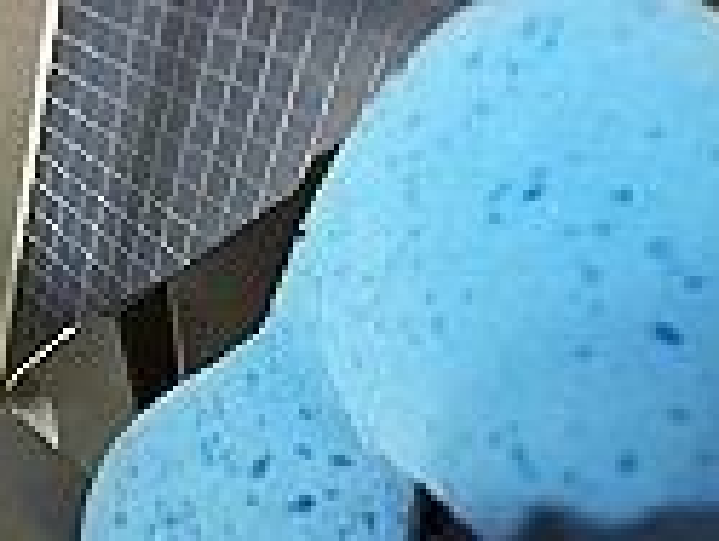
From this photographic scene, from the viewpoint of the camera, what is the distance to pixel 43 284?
38.58 inches

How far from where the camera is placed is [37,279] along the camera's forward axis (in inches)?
38.89

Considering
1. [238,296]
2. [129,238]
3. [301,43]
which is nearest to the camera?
[238,296]

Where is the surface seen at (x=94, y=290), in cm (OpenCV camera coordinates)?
(-45.2, 3.5, 88.6)

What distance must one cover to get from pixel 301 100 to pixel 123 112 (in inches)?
13.63

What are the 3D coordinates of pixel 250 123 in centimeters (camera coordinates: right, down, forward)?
(-13.7, -18.6, 64.7)

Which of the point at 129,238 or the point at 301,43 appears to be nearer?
the point at 301,43

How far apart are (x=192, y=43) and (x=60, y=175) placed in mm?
390

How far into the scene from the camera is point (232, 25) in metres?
0.642

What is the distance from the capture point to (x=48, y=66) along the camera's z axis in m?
0.880

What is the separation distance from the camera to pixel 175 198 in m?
0.744

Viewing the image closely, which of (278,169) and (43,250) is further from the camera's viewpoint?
(43,250)

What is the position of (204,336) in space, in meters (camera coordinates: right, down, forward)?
(-0.117, 0.050, 0.388)

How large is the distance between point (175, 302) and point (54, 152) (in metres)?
0.659

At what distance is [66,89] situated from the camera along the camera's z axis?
85.9 cm

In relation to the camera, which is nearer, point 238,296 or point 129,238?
point 238,296

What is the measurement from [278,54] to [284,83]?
34 millimetres

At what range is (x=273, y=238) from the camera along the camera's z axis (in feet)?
1.132

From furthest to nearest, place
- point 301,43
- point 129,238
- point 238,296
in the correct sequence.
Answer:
1. point 129,238
2. point 301,43
3. point 238,296

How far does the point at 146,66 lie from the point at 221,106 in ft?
0.536

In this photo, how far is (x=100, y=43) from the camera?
793 millimetres

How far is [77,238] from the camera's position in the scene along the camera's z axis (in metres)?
0.895

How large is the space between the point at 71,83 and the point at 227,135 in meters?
0.368
